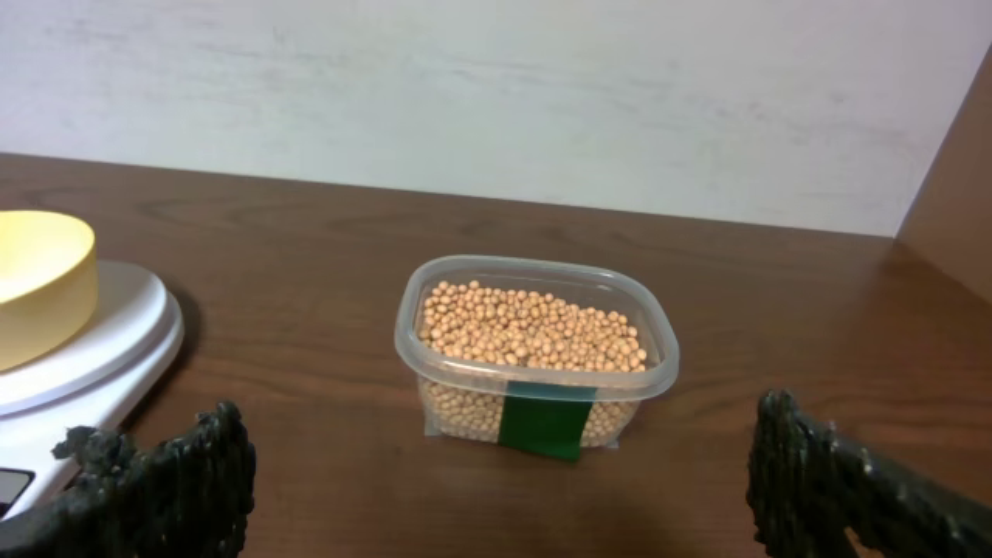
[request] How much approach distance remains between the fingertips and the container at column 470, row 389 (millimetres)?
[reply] Along where the gripper points, the separation between its tips and the container at column 470, row 389 is 143 mm.
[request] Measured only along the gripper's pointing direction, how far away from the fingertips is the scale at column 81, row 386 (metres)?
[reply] In the pointing direction, the distance still to close between the jaws and the scale at column 81, row 386 is 0.14 m.
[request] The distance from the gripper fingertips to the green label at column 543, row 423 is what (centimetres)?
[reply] The green label at column 543, row 423 lies roughly 19 cm from the fingertips.
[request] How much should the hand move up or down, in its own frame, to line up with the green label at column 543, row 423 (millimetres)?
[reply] In the gripper's frame, the vertical correction needed to align with the green label at column 543, row 423 is 118 mm down.
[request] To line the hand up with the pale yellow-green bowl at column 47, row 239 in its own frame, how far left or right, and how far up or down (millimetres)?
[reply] The alignment correction needed for the pale yellow-green bowl at column 47, row 239 in the gripper frame is 276 mm left and 36 mm down.
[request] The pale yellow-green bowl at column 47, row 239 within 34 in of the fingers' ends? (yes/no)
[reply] Yes.
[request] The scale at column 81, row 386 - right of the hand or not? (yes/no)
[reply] No.
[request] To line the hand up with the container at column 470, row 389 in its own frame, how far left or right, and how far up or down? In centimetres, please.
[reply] To center the container at column 470, row 389 on the tool axis, the gripper moves 1 cm left and 9 cm down.
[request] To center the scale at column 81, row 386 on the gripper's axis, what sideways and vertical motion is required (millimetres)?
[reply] In the gripper's own frame, pointing the fingers straight at the scale at column 81, row 386 calls for a shift of 221 mm left and 94 mm down.
